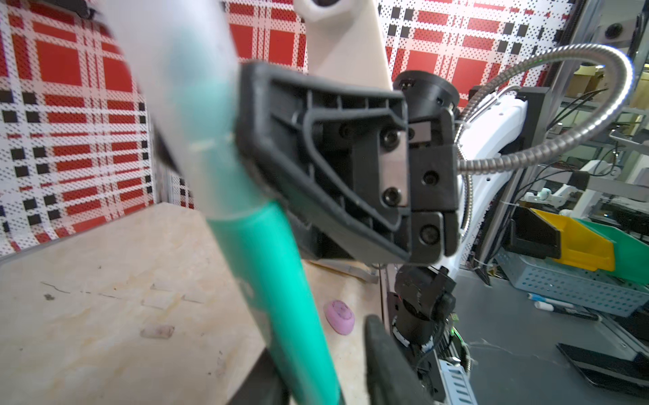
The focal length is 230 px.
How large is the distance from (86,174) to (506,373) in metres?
0.973

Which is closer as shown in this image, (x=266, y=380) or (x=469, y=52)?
(x=266, y=380)

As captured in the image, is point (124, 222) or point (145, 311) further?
point (124, 222)

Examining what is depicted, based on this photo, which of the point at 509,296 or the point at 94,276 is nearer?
the point at 94,276

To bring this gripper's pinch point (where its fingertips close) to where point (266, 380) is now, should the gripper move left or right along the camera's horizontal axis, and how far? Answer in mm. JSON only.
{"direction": "left", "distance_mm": 17}

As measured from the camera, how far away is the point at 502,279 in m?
0.644

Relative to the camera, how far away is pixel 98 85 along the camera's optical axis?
21.54 inches

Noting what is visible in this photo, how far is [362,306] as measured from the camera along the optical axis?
464 millimetres

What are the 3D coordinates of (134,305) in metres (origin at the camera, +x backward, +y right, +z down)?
(-0.379, -0.323, 0.165)

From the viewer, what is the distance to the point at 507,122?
0.305m

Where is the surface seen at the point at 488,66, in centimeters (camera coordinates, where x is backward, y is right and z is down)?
(-54.7, 38.5, -30.1)

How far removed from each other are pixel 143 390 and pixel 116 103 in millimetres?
642

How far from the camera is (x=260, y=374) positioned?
0.210 feet

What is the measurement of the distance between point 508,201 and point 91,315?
2.851 feet

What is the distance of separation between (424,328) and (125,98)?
0.867m

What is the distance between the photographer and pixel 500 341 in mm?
439

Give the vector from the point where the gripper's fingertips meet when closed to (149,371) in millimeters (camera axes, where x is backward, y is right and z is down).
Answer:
(-202, -234, 159)

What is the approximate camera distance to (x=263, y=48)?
2.004ft

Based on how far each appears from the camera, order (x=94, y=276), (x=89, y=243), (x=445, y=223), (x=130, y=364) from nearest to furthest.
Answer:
(x=445, y=223)
(x=130, y=364)
(x=94, y=276)
(x=89, y=243)

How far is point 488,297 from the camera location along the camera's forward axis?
55.6cm

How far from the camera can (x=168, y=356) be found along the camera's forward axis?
0.317 metres

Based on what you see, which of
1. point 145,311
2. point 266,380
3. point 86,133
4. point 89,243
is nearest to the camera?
point 266,380

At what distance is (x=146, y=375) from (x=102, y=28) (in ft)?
2.274

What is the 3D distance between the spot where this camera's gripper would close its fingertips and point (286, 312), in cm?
5.5

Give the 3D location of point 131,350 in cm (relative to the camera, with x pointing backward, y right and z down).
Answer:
(-31.7, -27.3, 19.7)

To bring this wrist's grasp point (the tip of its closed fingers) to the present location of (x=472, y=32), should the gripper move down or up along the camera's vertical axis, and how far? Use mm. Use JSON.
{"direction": "up", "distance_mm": 418}

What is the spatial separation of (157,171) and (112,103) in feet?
0.700
